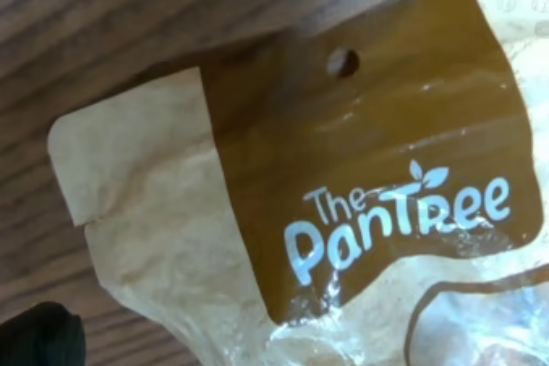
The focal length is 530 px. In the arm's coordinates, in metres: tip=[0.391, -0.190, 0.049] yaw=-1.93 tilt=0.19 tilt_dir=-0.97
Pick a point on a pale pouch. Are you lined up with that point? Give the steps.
Pale pouch: at (352, 195)
Spot straight below the gripper: (299, 264)
Offset right in the image ≈ 0.011 m
Offset up in the image ≈ 0.015 m
Image right, in the arm's axes = (cos(yaw), sin(yaw)) = (cos(-1.93), sin(-1.93)) = (-0.352, -0.936)
Image up, in the arm's axes = (-sin(yaw), cos(yaw)) = (0.936, -0.352)
Move = offset right × image right + offset up × image up = 0.011 × (-0.352, -0.936) + 0.015 × (0.936, -0.352) = (0.010, -0.016) m
Target = tip + move = (0.391, -0.190) + (0.010, -0.016) = (0.401, -0.206) m
Length of the move = √(0.010² + (-0.016)²) = 0.019 m
Lined up (within 0.02 m)? 0.019 < 0.02, so yes
